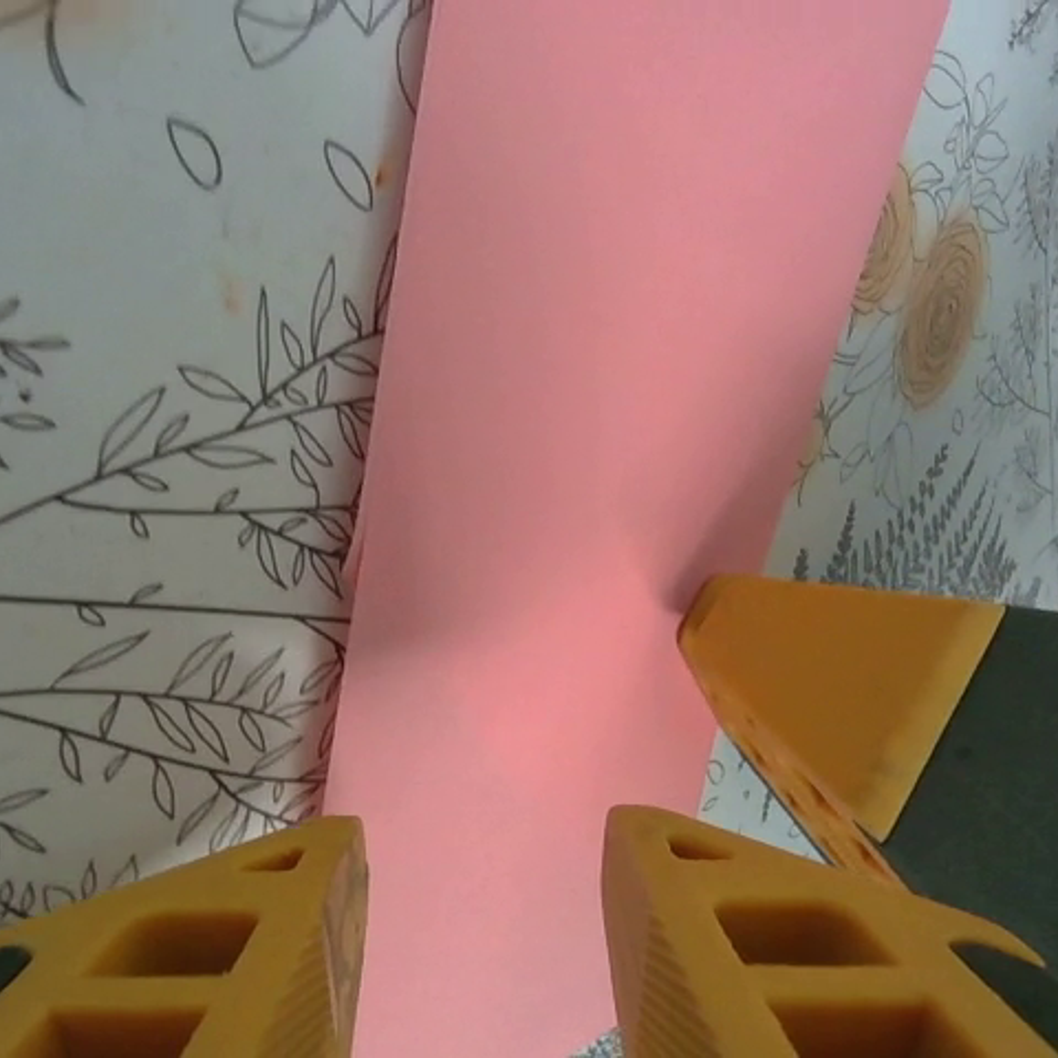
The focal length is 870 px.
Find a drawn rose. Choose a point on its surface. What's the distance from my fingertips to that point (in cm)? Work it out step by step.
Where the fingertips would meet: at (484, 852), depth ≈ 9.3 cm
Drawn rose: at (948, 281), depth ≈ 18.1 cm
Forward = object depth - fingertip depth = 18.1 - 9.3 = 8.8 cm
Right of the fingertips ≈ 10.0 cm
Down from the fingertips ≈ -8.7 cm
Total distance = sqrt(forward^2 + right^2 + down^2) = sqrt(8.8^2 + 10.0^2 + (-8.7)^2) = 15.9 cm
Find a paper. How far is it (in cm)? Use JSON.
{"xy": [644, 192], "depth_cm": 11.2}
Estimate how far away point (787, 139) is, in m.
0.128
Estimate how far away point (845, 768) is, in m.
0.115
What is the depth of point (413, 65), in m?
0.085
